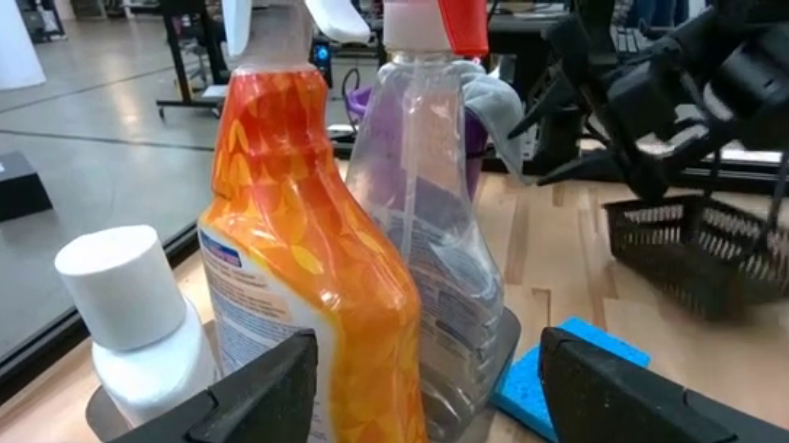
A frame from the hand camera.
[request] Determine the displacement, expressed in the gripper frame, that brings the fingertips to the pink-trigger spray bottle at (435,189). Measure in millimetres. Roughly is fine.
[reply] 11 right, 14 up, 121 forward
